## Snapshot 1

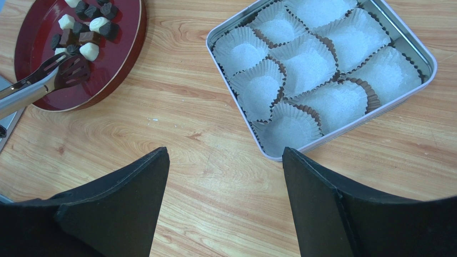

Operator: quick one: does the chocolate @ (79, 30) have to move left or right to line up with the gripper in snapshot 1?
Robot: right
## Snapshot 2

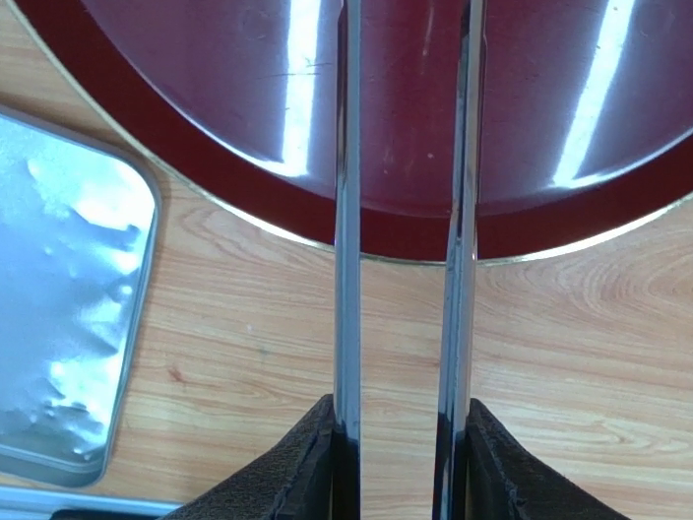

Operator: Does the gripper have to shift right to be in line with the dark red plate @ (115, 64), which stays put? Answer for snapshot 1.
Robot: no
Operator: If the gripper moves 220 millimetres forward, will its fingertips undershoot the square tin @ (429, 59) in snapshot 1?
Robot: no
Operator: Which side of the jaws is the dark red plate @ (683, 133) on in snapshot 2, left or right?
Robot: right
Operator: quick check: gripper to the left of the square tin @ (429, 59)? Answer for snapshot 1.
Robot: yes
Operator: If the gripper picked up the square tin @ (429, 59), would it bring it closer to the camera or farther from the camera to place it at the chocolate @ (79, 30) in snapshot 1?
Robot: farther
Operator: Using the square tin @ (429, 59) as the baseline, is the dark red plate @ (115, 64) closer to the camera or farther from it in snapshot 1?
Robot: farther
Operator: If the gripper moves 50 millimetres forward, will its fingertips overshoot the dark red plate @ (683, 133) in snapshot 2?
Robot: no
